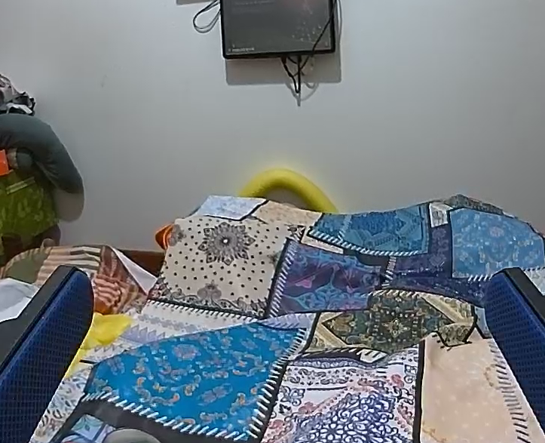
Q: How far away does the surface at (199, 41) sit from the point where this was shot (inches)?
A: Depth: 63.6 inches.
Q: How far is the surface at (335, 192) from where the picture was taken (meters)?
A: Depth: 1.724 meters.
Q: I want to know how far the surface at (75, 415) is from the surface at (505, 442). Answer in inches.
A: Around 17.8 inches.
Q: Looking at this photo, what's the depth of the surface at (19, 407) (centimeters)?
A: The depth is 7.8 centimeters.
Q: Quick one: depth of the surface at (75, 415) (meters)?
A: Estimated at 0.478 meters.
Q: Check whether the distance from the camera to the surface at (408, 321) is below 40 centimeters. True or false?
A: false
